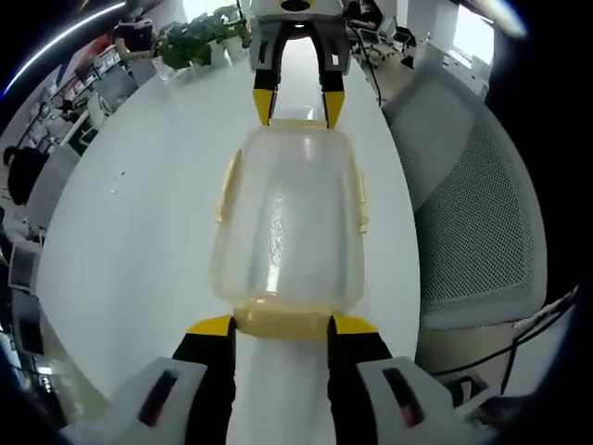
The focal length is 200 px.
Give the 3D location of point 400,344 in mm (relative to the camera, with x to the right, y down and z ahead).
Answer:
(128, 139, 170)

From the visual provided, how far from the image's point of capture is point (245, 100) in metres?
0.393

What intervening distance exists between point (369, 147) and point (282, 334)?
12.08 inches

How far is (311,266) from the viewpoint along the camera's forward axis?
17.9 cm

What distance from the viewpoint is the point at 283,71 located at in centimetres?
46.1

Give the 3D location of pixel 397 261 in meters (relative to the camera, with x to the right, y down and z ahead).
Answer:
(0.130, 0.046, 0.213)

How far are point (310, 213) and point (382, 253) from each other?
0.107 meters

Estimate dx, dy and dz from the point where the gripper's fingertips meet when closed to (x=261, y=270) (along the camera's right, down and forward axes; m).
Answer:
(-0.024, -0.008, 0.054)

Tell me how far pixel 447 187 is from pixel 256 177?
267 millimetres

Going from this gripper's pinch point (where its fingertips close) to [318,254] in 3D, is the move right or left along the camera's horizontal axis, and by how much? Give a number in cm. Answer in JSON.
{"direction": "right", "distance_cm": 2.9}

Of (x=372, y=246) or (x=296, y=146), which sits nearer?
(x=296, y=146)

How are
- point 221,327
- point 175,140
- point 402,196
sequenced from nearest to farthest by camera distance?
point 221,327
point 402,196
point 175,140

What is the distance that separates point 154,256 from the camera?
24.1 centimetres

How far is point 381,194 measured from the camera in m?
0.256

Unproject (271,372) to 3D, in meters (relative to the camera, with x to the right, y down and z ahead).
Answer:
(-0.022, 0.163, 0.172)

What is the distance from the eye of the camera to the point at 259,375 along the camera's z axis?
170mm

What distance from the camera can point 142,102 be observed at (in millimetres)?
548

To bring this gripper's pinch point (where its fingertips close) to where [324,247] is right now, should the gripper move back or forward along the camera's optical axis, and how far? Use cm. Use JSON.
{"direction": "forward", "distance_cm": 6.1}

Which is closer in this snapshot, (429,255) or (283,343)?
(283,343)

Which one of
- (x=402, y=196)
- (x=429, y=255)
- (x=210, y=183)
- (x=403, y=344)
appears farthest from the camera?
(x=210, y=183)

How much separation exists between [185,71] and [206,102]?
524 mm

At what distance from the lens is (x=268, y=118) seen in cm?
18.3

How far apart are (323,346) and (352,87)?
0.546 metres

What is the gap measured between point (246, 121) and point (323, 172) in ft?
0.813

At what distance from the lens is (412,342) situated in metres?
0.168

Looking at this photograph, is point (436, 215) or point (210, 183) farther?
point (210, 183)

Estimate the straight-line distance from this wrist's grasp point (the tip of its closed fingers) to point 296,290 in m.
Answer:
0.047
